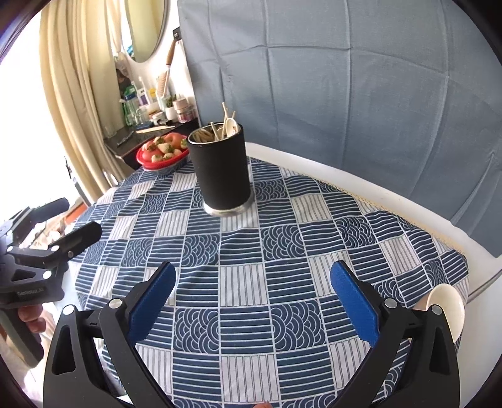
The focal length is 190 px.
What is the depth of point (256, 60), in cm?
39.6
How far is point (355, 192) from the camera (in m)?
0.422
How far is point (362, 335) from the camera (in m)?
0.063
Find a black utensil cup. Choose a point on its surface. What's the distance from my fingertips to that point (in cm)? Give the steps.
Where the fingertips would meet: at (251, 262), depth ~ 12.9 cm
Black utensil cup: at (220, 163), depth ~ 32.1 cm
Forward = object depth - fingertip depth = 32.1 - 12.9 = 19.2 cm
Right of the fingertips ~ -5.2 cm
Down from the fingertips ~ -11.3 cm
Total distance = sqrt(forward**2 + right**2 + down**2) = sqrt(19.2**2 + (-5.2)**2 + (-11.3)**2) = 22.9 cm
